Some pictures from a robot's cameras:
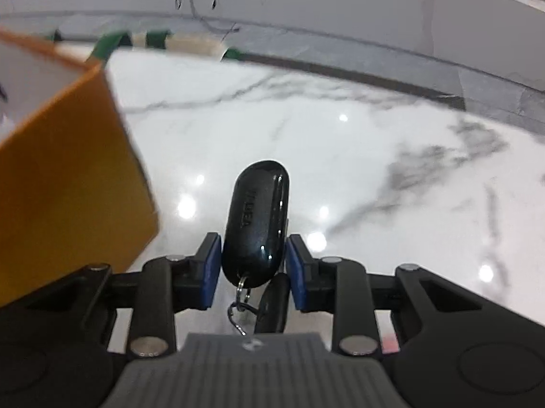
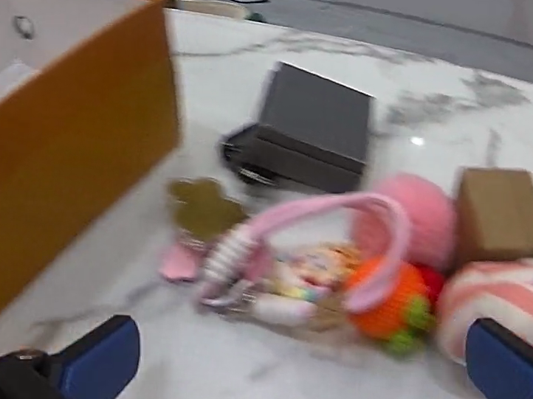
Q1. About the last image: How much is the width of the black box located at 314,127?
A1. about 2.8 inches

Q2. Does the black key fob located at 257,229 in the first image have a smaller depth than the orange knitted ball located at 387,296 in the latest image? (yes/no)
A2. yes

